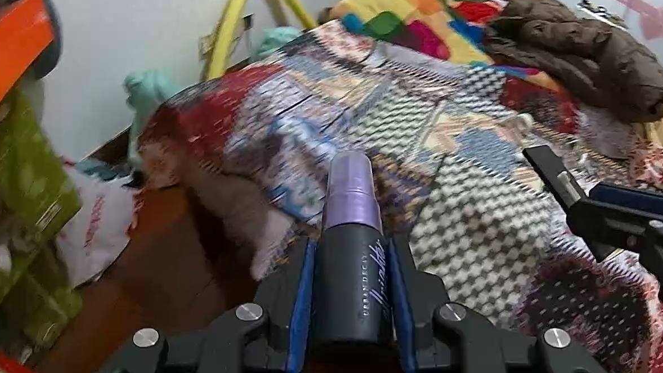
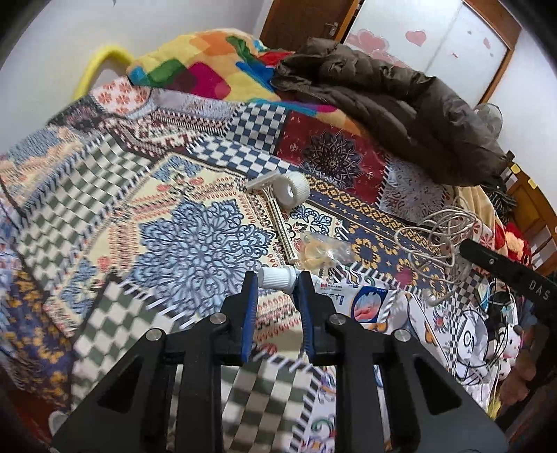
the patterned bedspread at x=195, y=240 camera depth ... 18.6 cm.
